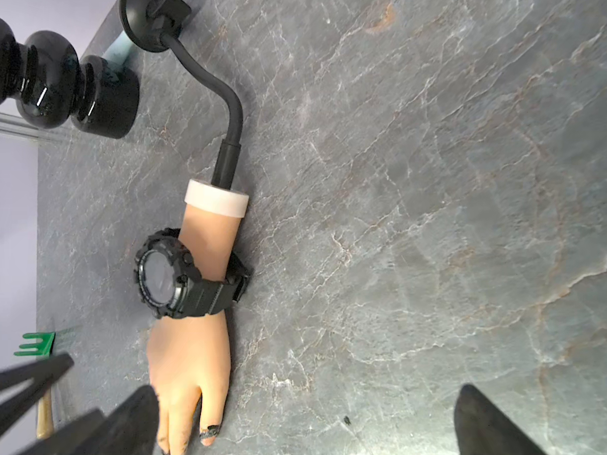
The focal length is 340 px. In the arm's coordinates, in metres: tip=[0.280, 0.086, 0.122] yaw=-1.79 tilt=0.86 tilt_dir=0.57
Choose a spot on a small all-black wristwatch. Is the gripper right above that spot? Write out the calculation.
Small all-black wristwatch: at (177, 293)
Going straight down, the gripper lands at: (442, 334)
Gap right in the image ≈ -0.158 m
Gap up in the image ≈ 0.013 m
Image right, in the arm's axes = (cos(yaw), sin(yaw)) = (cos(-1.79), sin(-1.79)) = (-0.217, -0.976)
Image up, in the arm's axes = (-sin(yaw), cos(yaw)) = (0.976, -0.217)
Move = gap right × image right + gap up × image up = -0.158 × (-0.217, -0.976) + 0.013 × (0.976, -0.217) = (0.047, 0.151) m
Target = tip + move = (0.280, 0.086) + (0.047, 0.151) = (0.327, 0.237) m
Distance to move = √(0.047² + 0.151²) = 0.158 m
Lined up (within 0.02 m)? 0.158 ≥ 0.02, so no
